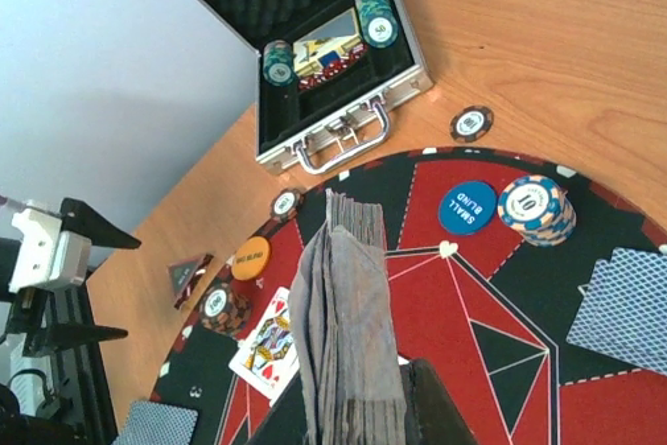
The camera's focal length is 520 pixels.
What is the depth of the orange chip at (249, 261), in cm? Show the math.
Real size ≈ 4.8 cm
Endpoints: (240, 280), (261, 238)
Size in the image = √((261 − 240)² + (280 − 238)²) = 47 px
Distance = focal length × real size ÷ size in the image = 520 × 4.8 ÷ 47 = 53.1 cm
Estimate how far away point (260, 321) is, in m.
0.474
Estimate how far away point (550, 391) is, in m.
0.314
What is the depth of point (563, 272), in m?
0.348
